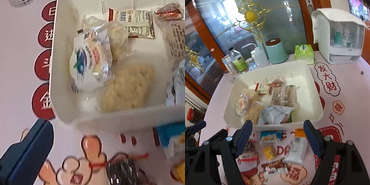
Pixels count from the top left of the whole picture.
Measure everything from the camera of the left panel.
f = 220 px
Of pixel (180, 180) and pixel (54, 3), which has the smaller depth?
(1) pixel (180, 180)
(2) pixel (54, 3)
1

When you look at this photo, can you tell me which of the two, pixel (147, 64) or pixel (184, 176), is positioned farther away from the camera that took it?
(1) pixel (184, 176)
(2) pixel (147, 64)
2

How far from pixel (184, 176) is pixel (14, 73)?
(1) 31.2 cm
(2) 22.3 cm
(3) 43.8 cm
1

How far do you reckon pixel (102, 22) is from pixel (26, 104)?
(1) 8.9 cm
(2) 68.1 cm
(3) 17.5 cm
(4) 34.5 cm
3

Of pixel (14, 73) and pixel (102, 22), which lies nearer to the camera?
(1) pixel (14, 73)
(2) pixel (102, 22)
2

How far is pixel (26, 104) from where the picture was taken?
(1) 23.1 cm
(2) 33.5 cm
2

